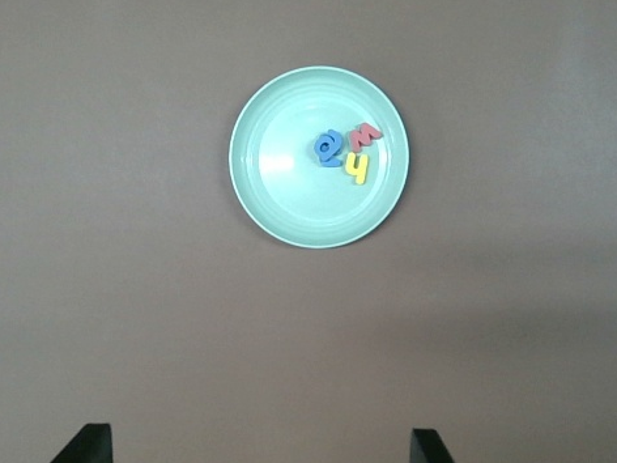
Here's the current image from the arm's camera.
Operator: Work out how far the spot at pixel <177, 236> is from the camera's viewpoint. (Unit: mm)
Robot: Approximately 606 mm
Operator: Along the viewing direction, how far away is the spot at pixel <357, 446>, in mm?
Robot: Approximately 613 mm
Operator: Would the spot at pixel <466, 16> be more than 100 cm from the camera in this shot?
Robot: No
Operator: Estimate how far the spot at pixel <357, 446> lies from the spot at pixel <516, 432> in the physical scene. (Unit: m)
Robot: Approximately 0.194 m
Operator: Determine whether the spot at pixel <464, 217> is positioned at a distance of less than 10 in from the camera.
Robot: No
